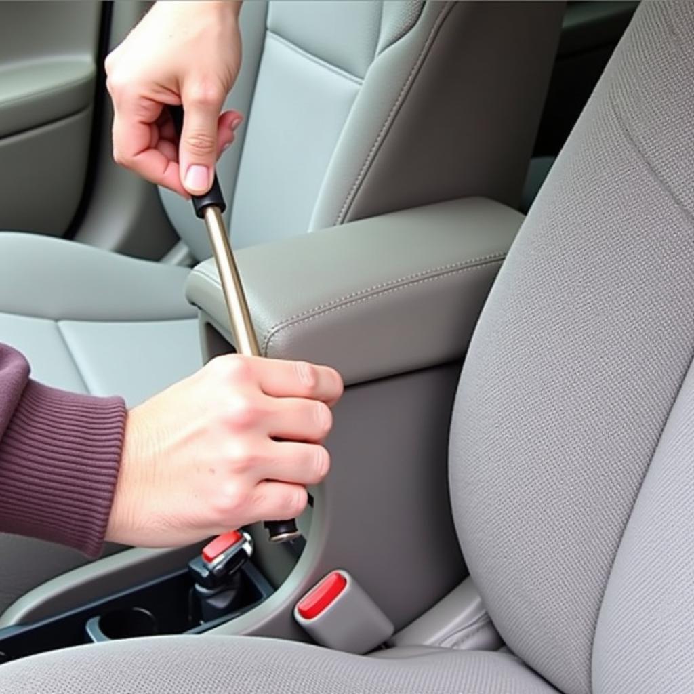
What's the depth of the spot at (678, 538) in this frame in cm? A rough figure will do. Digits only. 81
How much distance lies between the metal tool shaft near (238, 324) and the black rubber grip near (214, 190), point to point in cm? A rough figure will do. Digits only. 7
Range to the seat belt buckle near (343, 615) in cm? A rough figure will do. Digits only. 102
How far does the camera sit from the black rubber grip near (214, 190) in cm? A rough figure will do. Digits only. 86
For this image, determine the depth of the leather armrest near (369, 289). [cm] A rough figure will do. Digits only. 97
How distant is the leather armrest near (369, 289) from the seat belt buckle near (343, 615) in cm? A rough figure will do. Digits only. 20
